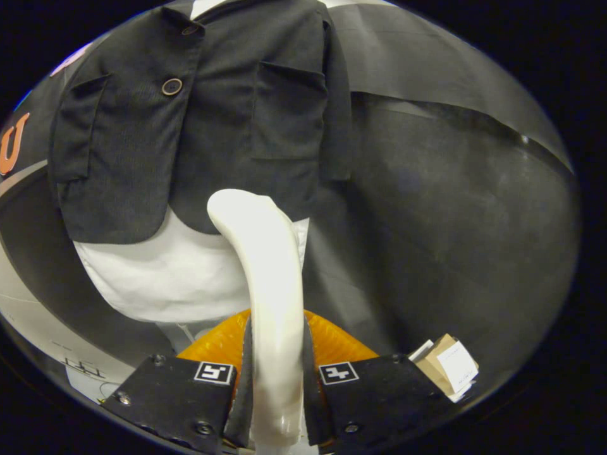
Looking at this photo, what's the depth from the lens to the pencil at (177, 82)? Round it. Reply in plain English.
I don't see any pencil in this image.
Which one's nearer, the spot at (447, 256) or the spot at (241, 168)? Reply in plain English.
The spot at (241, 168) is nearer.
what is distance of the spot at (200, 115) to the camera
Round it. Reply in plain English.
Roughly 15 cm from the viewpoint.
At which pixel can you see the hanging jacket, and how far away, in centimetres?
(200, 121), 15 cm
